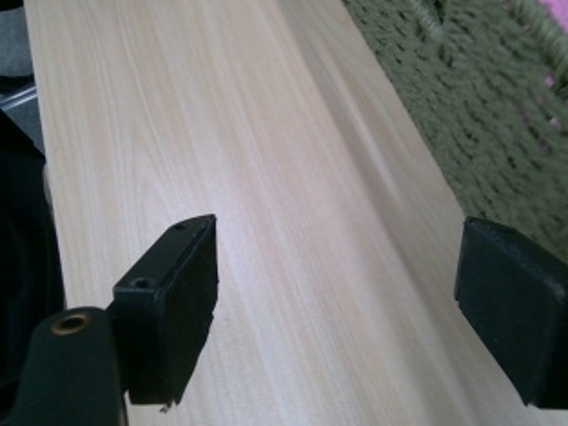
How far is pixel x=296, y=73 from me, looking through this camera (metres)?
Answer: Looks like 0.268 metres.
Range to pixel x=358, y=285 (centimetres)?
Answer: Estimated at 21.3 centimetres.
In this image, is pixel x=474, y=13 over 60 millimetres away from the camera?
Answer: yes
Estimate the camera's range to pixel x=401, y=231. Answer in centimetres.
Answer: It's 21.7 centimetres away.
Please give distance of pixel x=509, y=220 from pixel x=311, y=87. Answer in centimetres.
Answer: About 15.1 centimetres apart.
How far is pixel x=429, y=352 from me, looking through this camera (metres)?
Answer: Pixel x=429, y=352 sits about 0.195 metres away.
